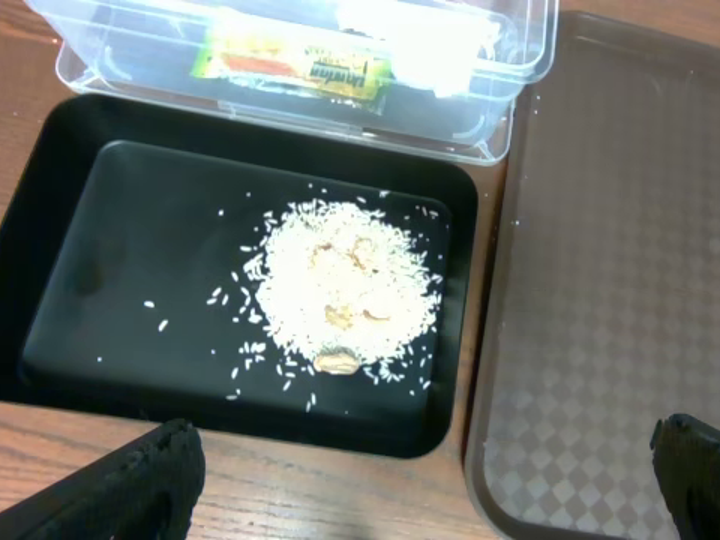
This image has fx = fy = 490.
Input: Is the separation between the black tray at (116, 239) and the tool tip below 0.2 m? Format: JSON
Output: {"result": false}
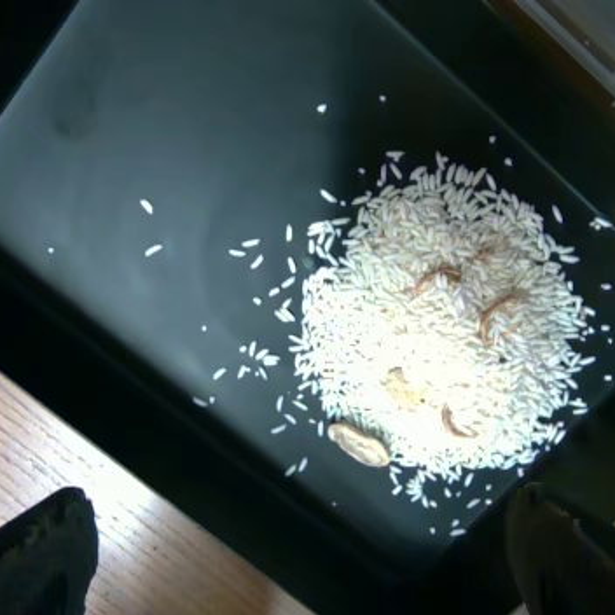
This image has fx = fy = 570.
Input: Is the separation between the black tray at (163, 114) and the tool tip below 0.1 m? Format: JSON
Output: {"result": false}
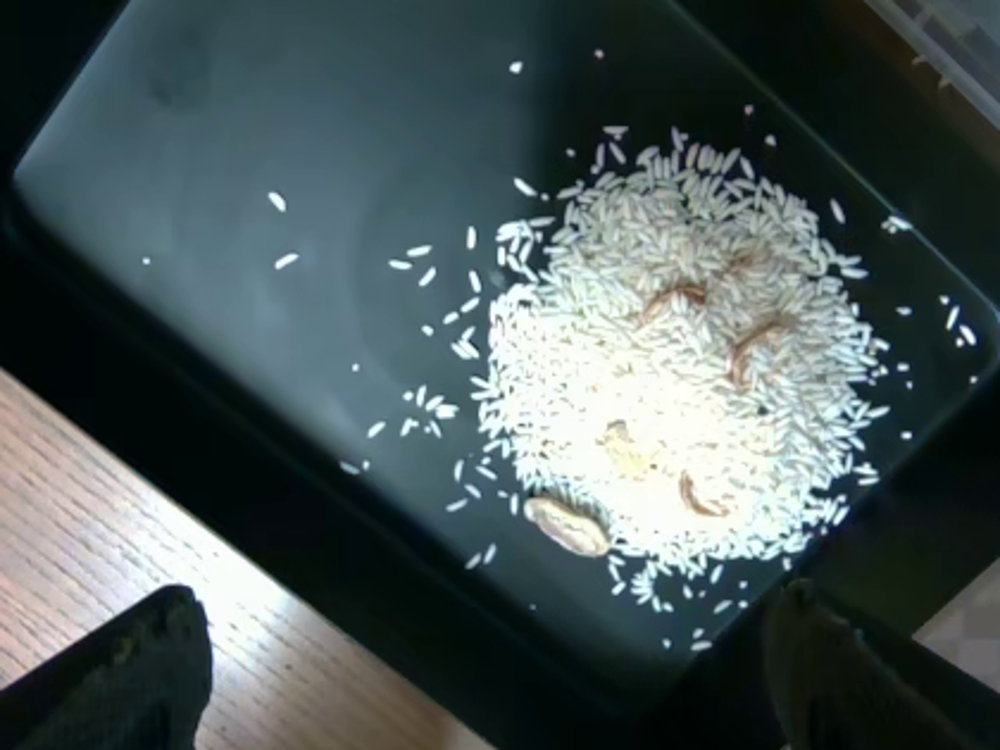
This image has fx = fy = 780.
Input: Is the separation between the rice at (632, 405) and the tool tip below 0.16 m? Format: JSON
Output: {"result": true}
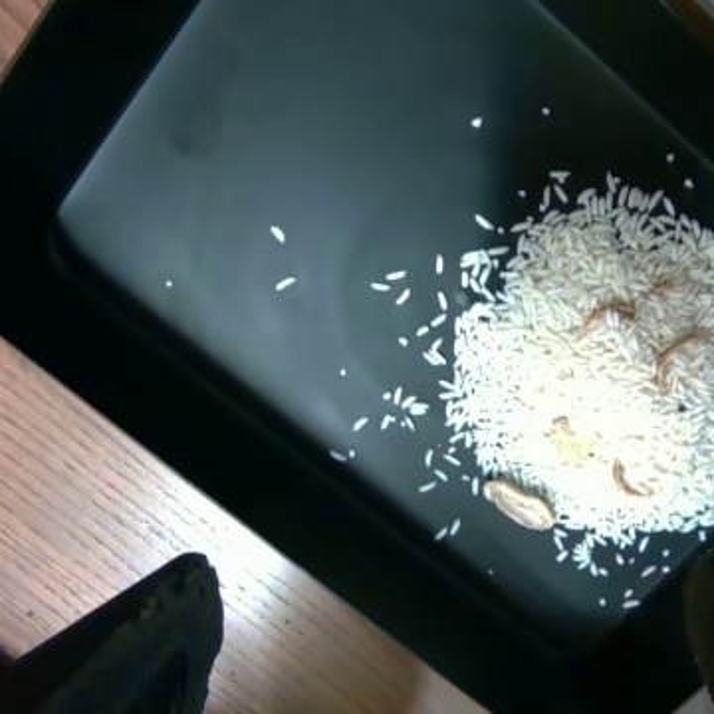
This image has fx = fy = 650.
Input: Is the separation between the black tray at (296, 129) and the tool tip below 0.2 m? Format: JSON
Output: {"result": true}
